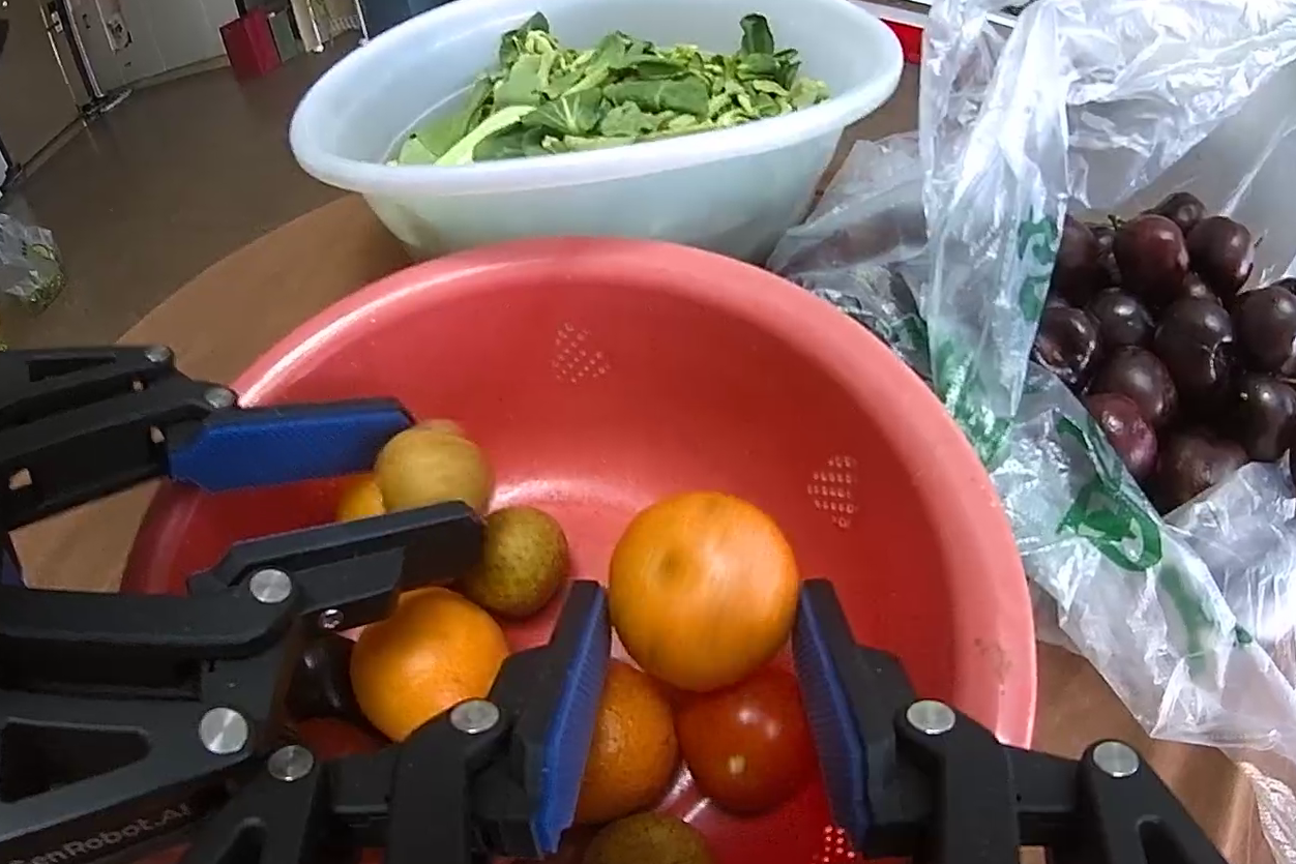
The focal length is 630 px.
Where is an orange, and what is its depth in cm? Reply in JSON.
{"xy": [705, 581], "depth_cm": 10.2}
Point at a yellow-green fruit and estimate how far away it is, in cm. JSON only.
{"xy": [521, 567], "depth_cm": 14.3}
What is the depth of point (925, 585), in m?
0.114
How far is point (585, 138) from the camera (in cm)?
19.5
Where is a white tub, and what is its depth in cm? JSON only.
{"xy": [716, 188], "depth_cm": 16.6}
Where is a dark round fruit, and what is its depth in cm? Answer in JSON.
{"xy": [1119, 417], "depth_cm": 14.3}
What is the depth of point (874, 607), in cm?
12.9
